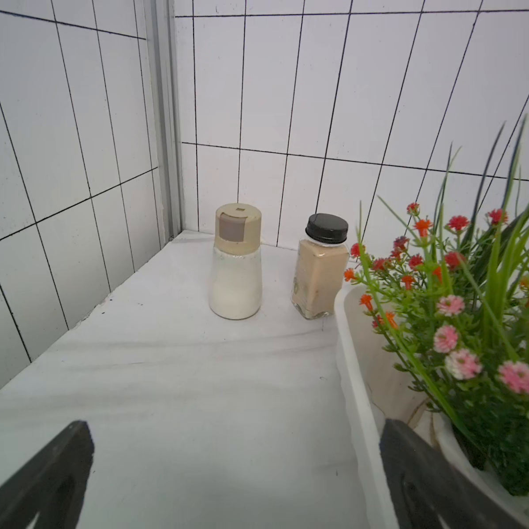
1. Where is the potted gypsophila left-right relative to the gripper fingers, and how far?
right by 4.3 in
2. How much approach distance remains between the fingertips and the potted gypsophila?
1.2 in
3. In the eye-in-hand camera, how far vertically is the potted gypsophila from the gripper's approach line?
up by 0.6 in
